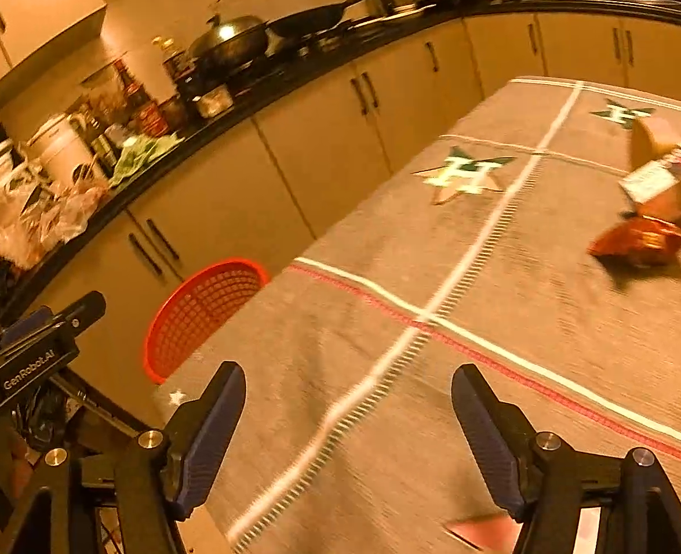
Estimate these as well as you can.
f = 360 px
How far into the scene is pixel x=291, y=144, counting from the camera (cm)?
93.7
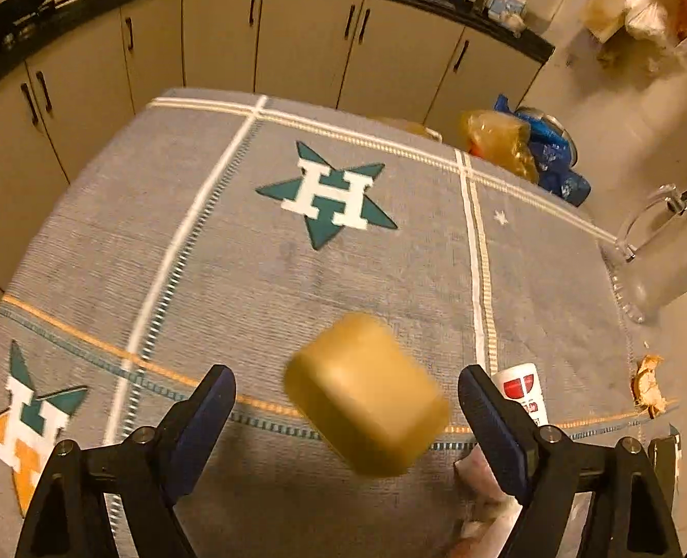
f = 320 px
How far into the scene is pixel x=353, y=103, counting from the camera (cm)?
116.7
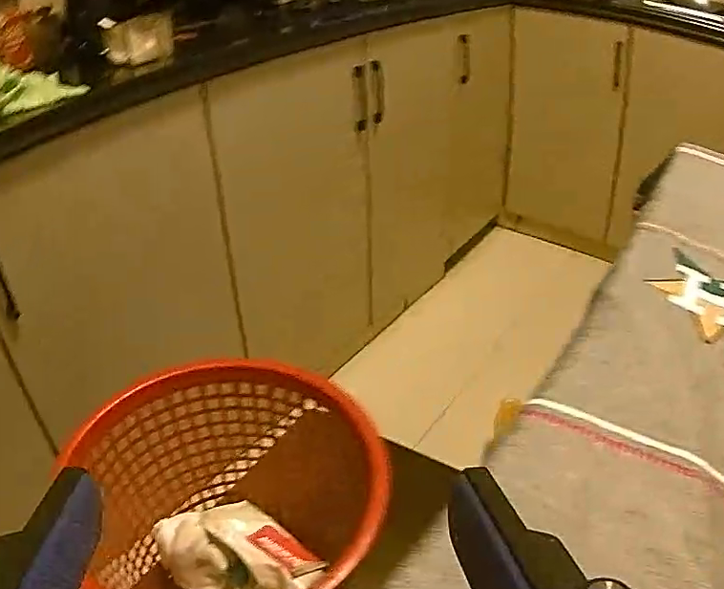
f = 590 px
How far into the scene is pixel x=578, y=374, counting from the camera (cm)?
29.9
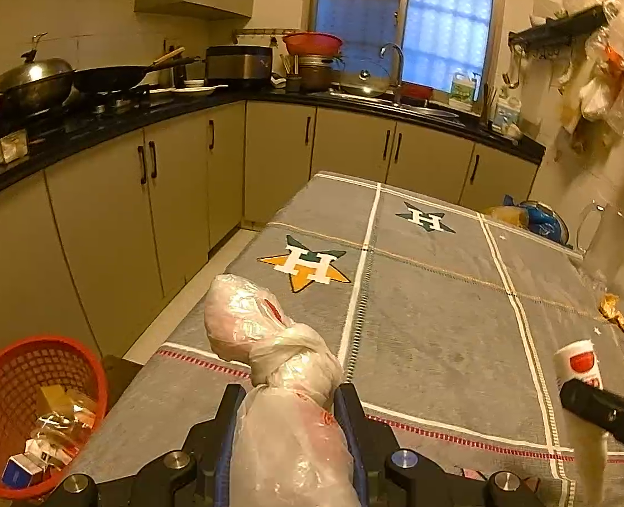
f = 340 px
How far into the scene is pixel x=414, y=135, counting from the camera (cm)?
146.1
